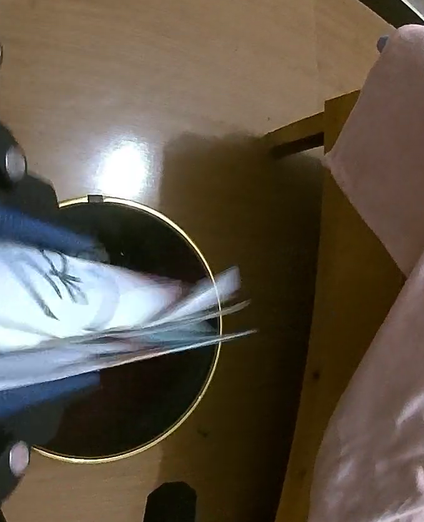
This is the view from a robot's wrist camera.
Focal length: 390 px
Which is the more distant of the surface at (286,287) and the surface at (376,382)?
surface at (286,287)
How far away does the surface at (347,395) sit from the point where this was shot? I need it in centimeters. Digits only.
39.2
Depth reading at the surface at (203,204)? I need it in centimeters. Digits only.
64.2
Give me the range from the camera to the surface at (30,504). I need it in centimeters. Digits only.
49.3
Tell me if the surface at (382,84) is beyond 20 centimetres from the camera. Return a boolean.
True
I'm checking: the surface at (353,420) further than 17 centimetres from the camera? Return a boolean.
True
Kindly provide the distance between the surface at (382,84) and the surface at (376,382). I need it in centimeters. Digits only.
32.0
